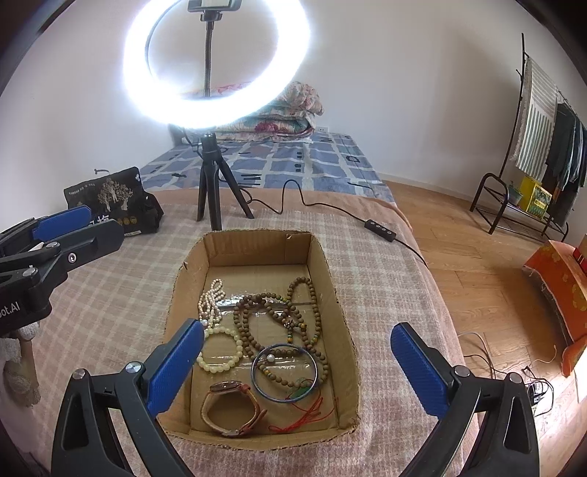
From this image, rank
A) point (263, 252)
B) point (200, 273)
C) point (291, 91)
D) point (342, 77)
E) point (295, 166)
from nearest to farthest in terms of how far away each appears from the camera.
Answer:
point (200, 273) < point (263, 252) < point (295, 166) < point (291, 91) < point (342, 77)

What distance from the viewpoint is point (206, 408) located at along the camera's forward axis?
0.172 metres

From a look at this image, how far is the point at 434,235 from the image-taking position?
1076 millimetres

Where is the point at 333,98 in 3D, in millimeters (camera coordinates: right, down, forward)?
(259, -1059, 1242)

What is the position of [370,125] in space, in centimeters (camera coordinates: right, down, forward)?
(53.1, -91.5, 134.6)

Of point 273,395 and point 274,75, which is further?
point 274,75

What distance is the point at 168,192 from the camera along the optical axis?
1.759ft

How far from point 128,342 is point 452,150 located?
2.072 metres

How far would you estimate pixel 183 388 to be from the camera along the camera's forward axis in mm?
182

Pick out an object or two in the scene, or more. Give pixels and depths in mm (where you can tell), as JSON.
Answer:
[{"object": "watch", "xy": [232, 407], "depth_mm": 184}, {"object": "bead necklace", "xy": [256, 319]}, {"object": "bed blanket", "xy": [110, 311], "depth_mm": 253}]

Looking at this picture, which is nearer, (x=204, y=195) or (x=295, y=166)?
(x=204, y=195)

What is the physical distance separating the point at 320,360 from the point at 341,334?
1.82 inches

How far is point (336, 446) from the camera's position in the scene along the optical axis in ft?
0.531

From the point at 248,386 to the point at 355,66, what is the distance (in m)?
1.690

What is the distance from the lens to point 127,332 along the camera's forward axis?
23.3 centimetres

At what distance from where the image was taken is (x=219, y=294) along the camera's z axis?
293 mm

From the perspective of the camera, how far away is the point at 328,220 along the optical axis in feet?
1.511

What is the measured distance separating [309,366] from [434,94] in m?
1.830
